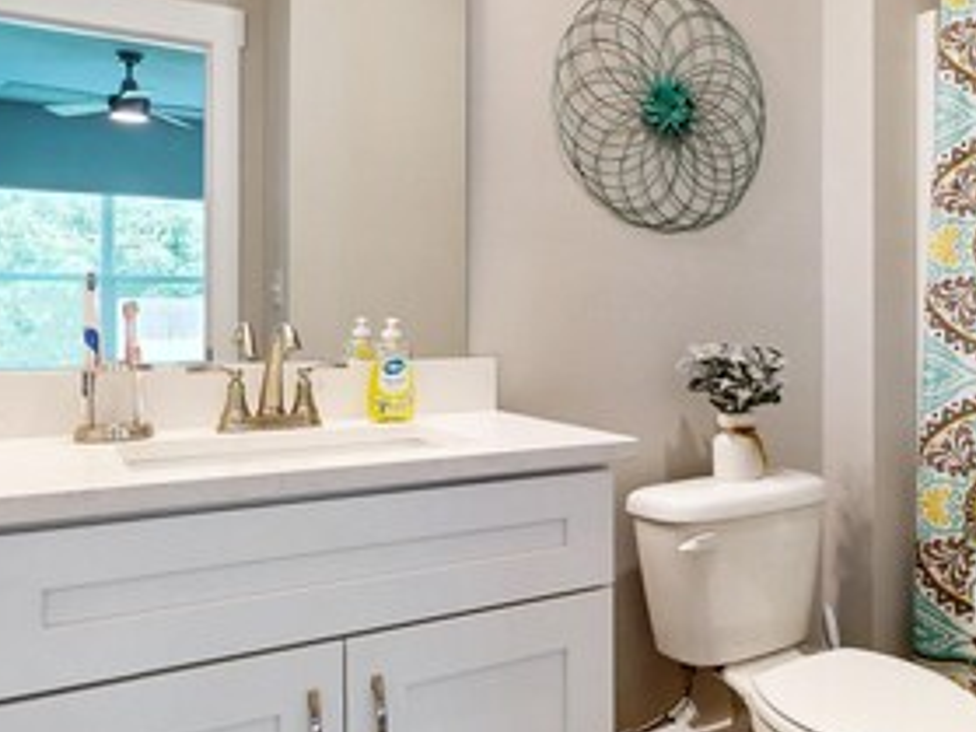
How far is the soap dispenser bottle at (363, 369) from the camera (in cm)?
162.2
